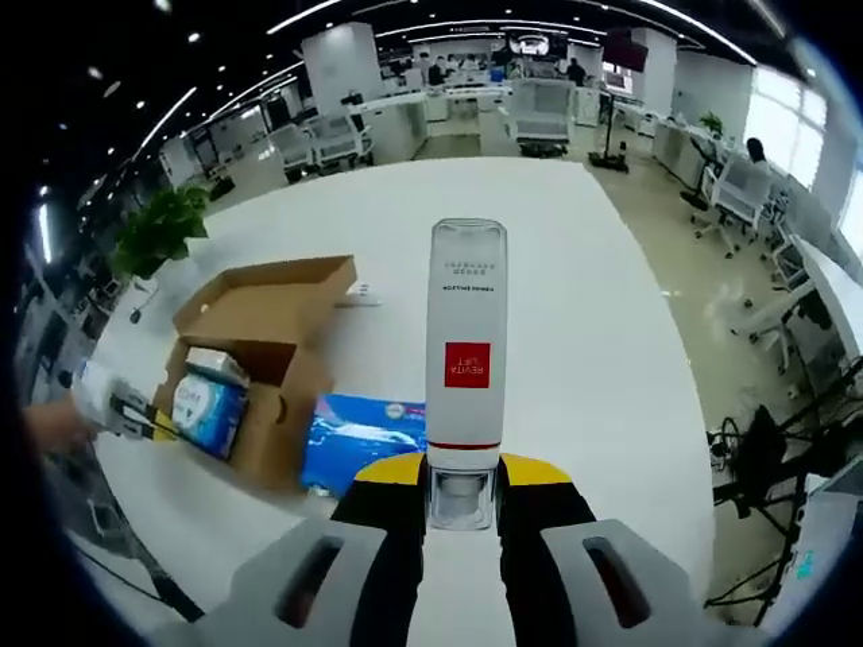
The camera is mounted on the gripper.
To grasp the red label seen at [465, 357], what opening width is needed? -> 1.4 centimetres
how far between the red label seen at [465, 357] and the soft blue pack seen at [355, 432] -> 18.1 centimetres
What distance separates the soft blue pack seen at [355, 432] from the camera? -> 22.8 centimetres
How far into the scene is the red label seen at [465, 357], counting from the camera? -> 9.4 centimetres
